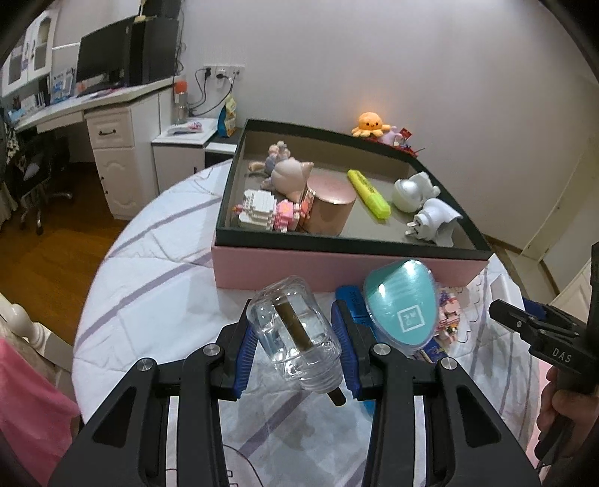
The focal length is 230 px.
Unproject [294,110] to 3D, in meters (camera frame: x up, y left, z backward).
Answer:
(0.786, -0.002, -1.175)

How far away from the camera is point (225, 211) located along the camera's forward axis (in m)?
0.16

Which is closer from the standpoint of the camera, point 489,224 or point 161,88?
point 161,88

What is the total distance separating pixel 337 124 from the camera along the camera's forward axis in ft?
4.03

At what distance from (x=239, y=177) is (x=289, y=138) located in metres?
0.11

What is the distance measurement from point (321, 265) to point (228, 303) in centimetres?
7.2

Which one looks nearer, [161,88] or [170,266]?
[170,266]

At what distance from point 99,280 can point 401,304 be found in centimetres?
23.8

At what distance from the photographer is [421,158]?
133.6cm

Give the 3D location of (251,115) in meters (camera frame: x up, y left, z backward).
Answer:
(0.772, 0.255, -1.192)

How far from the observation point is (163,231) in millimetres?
190

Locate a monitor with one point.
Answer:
(105, 61)

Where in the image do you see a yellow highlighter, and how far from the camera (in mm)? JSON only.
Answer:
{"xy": [368, 193], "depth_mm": 278}

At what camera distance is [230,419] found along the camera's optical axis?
4.06 inches

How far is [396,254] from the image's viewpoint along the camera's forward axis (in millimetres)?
161

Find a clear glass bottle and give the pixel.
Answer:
[294,332]

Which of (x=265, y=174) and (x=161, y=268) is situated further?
(x=265, y=174)

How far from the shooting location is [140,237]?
0.18m

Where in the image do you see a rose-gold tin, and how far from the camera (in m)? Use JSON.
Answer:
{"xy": [328, 203], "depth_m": 0.183}

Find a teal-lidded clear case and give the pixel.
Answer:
[402,308]

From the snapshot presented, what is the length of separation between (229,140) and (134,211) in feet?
2.15

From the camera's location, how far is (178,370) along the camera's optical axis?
0.07 meters
